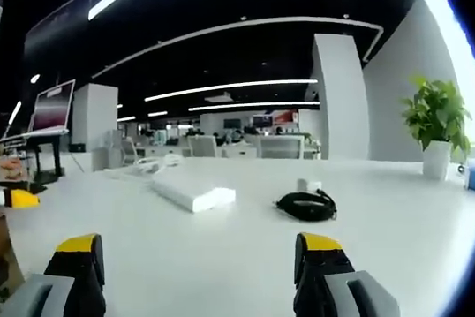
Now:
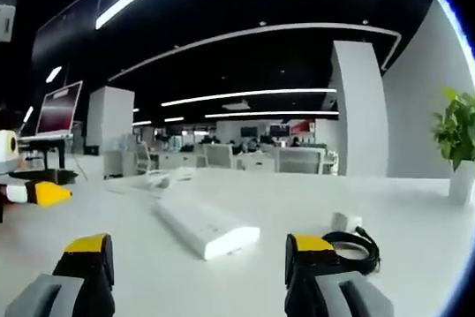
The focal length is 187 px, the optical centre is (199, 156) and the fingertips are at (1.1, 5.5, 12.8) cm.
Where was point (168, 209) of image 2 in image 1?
[161, 184]
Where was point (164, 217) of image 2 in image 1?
[158, 191]
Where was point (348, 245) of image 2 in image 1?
[310, 203]
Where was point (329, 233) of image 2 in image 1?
[292, 193]
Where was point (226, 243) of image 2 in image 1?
[209, 200]
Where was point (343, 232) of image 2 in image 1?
[304, 193]
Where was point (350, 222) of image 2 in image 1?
[310, 184]
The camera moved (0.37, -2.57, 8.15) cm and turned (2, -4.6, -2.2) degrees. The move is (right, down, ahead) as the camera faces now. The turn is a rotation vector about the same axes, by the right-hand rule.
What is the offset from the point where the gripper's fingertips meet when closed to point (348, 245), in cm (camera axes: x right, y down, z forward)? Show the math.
In image 1: (310, 203)
Lens distortion: too large to triangulate
Estimated depth ≈ 18.0 cm
Right of the camera ≈ 21.4 cm
Down from the camera ≈ 12.9 cm
From the fingertips = (right, down, depth) - fingertips = (21.4, 12.9, 18.0) - (1.1, 5.5, 12.8) = (20.3, 7.4, 5.2) cm
Between the fingers? no
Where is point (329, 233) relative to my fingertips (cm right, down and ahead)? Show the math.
In image 1: (292, 193)
Lens distortion: too large to triangulate
Estimated depth ≈ 19.8 cm
Right of the camera ≈ 18.3 cm
Down from the camera ≈ 10.8 cm
From the fingertips = (right, down, depth) - fingertips = (18.3, 10.8, 19.8) - (1.1, 5.5, 12.8) = (17.2, 5.3, 7.0) cm
Between the fingers? no
